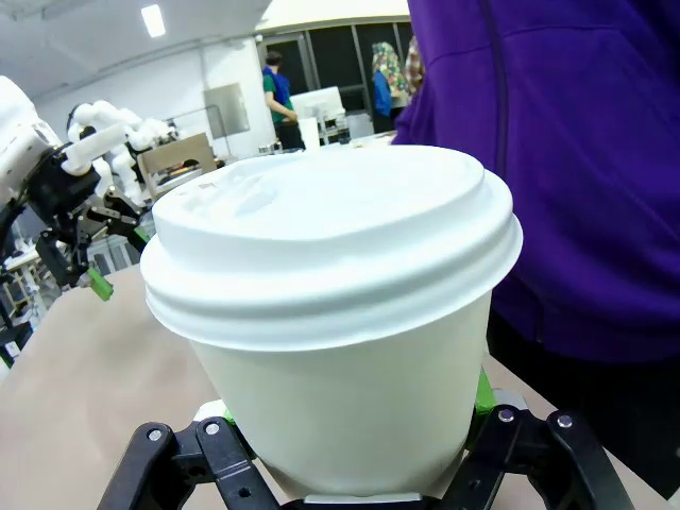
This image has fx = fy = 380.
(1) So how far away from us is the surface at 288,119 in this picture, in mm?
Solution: 3997
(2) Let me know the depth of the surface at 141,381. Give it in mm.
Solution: 371
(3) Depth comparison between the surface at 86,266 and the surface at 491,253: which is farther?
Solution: surface at 86,266
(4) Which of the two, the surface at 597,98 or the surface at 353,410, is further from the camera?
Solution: surface at 597,98
